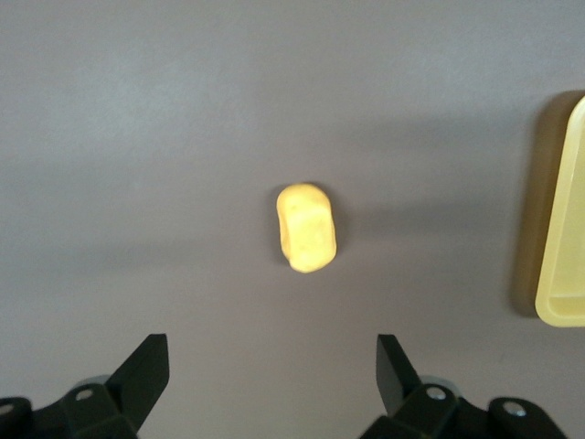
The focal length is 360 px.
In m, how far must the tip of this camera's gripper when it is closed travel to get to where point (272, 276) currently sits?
0.250

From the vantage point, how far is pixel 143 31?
34.1cm

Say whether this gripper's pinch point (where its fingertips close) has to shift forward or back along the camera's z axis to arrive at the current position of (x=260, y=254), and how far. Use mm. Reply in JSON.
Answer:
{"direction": "forward", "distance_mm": 242}

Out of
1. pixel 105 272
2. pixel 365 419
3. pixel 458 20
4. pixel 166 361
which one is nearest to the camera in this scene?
pixel 166 361

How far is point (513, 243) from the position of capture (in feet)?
1.300

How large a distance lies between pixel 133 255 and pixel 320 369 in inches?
10.51

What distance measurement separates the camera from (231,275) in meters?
0.414

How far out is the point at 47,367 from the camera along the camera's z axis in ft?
1.494

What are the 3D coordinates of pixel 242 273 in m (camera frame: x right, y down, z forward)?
(-0.061, 0.058, 0.413)

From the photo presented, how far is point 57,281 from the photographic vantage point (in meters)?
0.420

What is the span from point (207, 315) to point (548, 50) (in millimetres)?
457

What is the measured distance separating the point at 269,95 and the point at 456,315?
1.089 ft

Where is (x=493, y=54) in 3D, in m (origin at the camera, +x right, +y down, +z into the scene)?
(0.192, -0.164, 0.341)

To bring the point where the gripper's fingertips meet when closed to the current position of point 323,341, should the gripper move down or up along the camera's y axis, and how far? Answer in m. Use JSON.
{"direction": "down", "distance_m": 0.084}

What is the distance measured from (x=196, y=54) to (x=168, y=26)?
0.035 meters

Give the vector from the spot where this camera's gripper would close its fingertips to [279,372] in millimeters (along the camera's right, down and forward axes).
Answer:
(-10, 129, 287)

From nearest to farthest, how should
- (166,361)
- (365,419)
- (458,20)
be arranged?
(166,361), (458,20), (365,419)

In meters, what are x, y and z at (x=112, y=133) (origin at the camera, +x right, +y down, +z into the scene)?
(-0.191, -0.095, 0.369)

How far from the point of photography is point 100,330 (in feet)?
1.437

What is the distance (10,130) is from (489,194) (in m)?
0.514

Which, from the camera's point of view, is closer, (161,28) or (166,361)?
(166,361)

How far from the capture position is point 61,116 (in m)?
0.365

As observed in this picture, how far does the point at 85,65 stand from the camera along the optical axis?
35.0 cm

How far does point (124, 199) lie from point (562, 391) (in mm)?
588

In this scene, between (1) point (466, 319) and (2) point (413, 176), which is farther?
(1) point (466, 319)

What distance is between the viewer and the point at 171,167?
37.9 centimetres

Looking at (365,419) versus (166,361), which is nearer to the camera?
(166,361)
